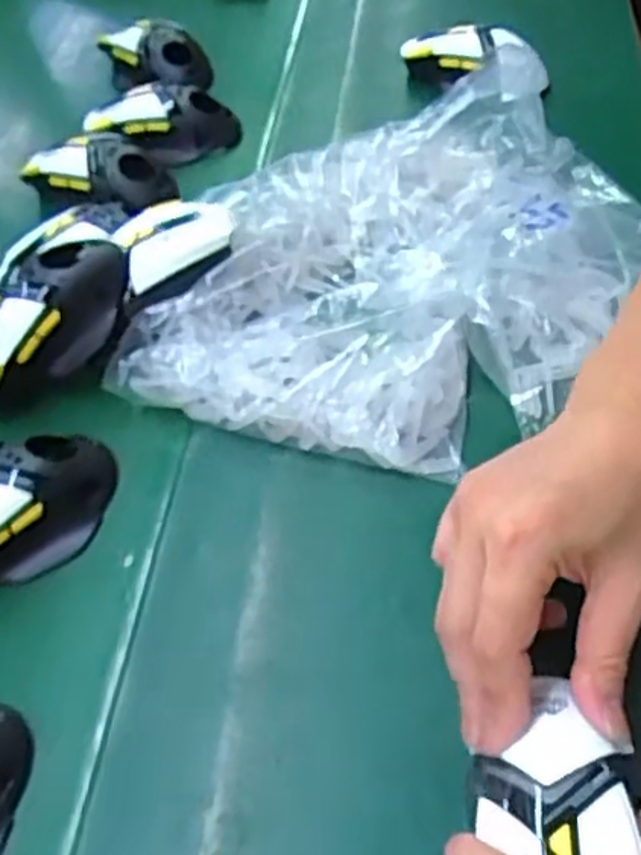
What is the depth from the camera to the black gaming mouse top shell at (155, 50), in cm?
75.2
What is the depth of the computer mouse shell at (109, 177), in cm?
64.0
